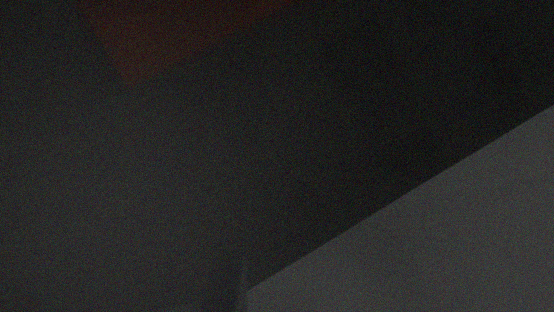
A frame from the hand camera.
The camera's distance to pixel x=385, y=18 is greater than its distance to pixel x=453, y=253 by 0.4 metres.
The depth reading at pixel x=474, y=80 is 1.5 metres.
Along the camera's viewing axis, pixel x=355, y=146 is 1.4 metres out.
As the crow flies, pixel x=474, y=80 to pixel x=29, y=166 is 1.1 metres.
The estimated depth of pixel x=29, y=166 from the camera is 1.3 metres.
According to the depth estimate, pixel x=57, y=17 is 1.3 metres from the camera.
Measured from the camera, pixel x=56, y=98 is 1.3 metres away.
